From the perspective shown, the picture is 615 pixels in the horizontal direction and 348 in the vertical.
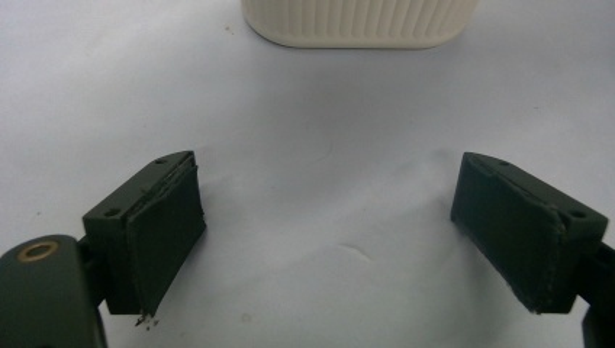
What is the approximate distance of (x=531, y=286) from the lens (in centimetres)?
6.4

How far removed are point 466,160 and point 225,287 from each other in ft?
0.251

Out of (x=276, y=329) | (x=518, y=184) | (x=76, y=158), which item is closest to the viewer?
(x=518, y=184)

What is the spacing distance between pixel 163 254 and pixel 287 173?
1.92 inches

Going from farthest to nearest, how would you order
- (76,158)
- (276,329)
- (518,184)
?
(76,158) > (276,329) > (518,184)

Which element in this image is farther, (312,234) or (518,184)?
(312,234)

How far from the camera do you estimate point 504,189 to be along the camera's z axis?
0.230 ft

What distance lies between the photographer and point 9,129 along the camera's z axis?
0.114 m

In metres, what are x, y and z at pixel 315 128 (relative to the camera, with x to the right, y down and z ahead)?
(0.003, -0.017, 0.116)

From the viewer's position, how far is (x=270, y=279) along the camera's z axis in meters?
0.094

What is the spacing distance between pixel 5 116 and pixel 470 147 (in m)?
0.172

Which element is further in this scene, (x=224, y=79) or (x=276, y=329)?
(x=224, y=79)

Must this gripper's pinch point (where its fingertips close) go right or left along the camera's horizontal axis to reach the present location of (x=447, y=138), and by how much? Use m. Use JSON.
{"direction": "right", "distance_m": 0.042}

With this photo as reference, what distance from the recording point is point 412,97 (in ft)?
0.403

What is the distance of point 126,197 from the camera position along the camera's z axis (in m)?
0.067

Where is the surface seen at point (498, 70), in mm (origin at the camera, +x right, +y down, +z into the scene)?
(79, -43, 130)

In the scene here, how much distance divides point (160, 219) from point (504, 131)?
4.71 inches

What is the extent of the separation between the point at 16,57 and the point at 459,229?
0.182 metres

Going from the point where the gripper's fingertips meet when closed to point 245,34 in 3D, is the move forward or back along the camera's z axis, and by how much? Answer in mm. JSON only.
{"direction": "forward", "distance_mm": 24}

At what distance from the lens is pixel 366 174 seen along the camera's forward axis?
10.9 cm

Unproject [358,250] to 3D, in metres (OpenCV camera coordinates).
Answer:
(0.016, 0.024, 0.098)

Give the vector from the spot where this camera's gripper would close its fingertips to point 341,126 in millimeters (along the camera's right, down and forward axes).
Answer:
(3, -19, 5)

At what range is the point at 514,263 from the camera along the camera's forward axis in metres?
0.068

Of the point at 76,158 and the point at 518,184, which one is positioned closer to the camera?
the point at 518,184

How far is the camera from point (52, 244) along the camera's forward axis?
0.200 ft

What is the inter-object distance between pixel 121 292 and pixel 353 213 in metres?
0.067

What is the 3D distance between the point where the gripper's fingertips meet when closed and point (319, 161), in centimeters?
0.9
